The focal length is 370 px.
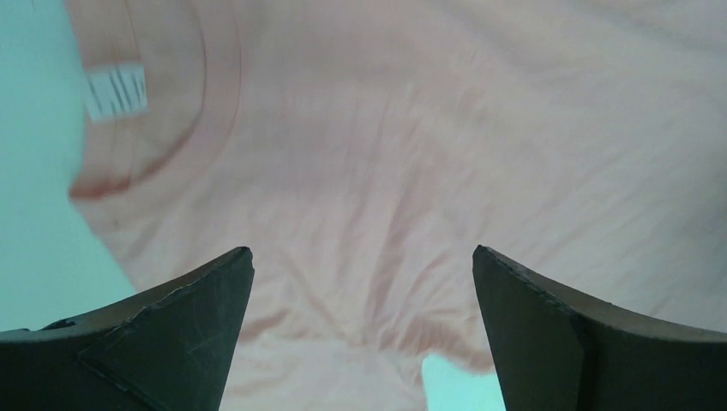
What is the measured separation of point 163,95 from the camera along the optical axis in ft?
0.738

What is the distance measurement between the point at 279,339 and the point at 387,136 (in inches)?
7.37

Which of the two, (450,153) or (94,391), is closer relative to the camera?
(94,391)

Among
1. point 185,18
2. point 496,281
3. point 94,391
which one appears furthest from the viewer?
point 185,18

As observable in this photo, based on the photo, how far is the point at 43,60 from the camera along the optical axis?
0.682 ft

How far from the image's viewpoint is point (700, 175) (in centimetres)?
33.3

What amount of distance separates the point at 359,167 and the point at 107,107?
160 mm

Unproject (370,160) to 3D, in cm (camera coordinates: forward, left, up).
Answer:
(26.6, -0.4, 3.6)

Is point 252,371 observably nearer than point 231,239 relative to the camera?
No

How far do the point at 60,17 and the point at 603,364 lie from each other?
28.5 centimetres

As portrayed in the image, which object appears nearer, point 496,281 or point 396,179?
point 496,281

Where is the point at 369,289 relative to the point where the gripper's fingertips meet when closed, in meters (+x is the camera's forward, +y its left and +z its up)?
(0.158, -0.005, -0.047)

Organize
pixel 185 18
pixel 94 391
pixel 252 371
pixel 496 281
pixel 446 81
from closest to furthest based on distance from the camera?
pixel 94 391 → pixel 496 281 → pixel 185 18 → pixel 446 81 → pixel 252 371

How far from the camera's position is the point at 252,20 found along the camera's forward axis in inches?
8.71

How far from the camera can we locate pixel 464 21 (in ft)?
0.803

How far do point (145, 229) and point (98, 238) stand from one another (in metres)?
0.030

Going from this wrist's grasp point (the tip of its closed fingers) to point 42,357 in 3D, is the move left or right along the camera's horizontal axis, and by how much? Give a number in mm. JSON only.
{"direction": "left", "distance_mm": 44}

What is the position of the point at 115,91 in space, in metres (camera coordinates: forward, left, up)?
(0.220, 0.149, 0.072)

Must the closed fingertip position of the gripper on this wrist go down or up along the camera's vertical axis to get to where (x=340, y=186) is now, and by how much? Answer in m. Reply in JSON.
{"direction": "up", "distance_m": 0.036}

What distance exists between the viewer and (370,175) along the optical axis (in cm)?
27.1

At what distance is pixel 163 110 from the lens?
0.748ft

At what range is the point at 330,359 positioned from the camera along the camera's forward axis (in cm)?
32.8

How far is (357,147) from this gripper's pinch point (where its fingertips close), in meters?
0.128

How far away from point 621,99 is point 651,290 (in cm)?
21.1

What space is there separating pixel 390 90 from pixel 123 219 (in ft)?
0.651

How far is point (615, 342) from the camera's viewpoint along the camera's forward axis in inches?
2.51

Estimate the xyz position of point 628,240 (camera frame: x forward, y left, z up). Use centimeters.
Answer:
(34.5, -24.9, -2.7)
